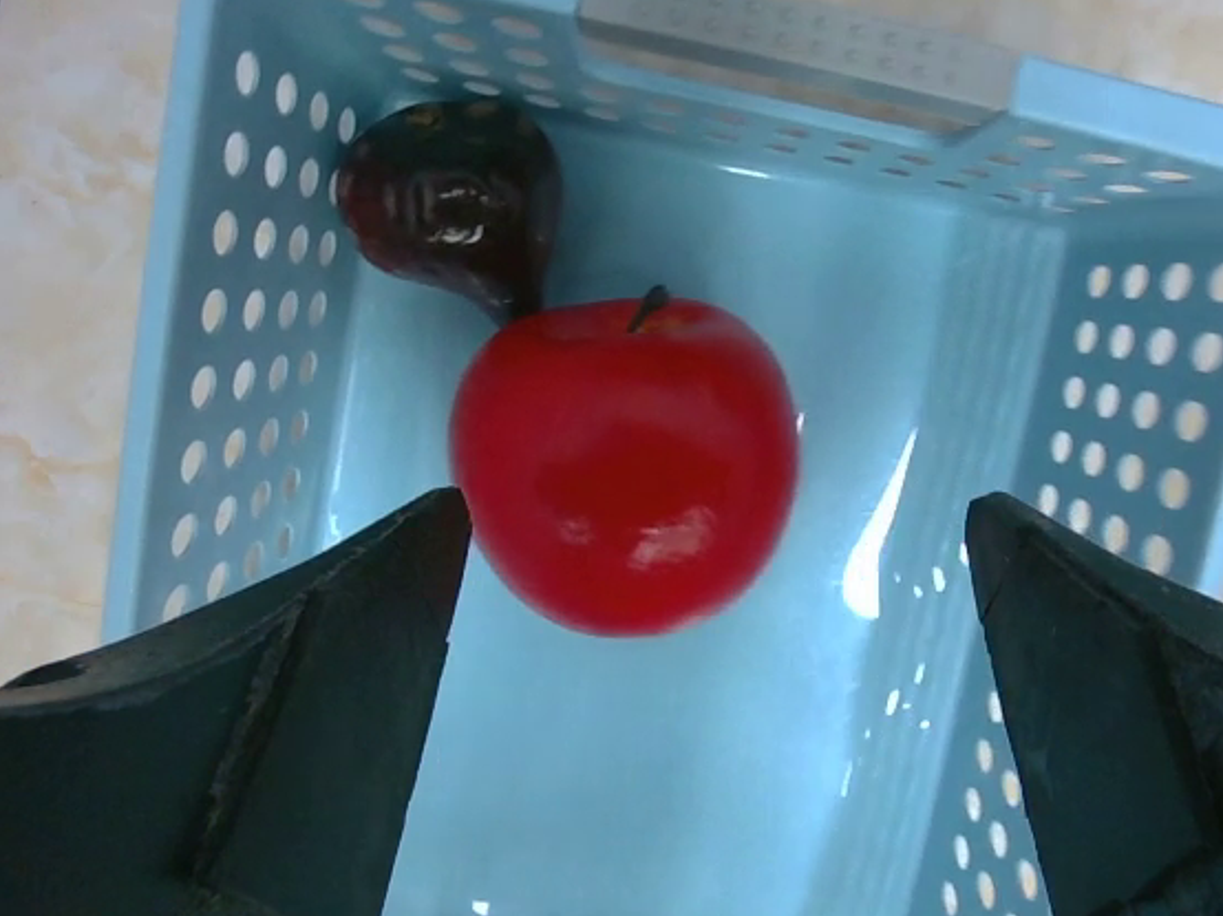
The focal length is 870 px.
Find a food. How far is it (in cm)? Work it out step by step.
Pixel: (449, 188)
Opposite edges: (351, 143), (552, 236)
Size in pixels = √((552 - 351)² + (236 - 143)²) = 221 px
Real size ≈ 4.9 cm
Distance = focal length · real size / size in pixels = 870 · 4.9 / 221 = 19.3 cm
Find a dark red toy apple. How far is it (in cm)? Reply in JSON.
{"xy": [625, 446], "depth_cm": 16.9}
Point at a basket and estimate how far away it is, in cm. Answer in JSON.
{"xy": [1018, 270], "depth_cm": 24.2}
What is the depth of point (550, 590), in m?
0.183
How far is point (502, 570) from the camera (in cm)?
18.7
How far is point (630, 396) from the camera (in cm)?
16.9
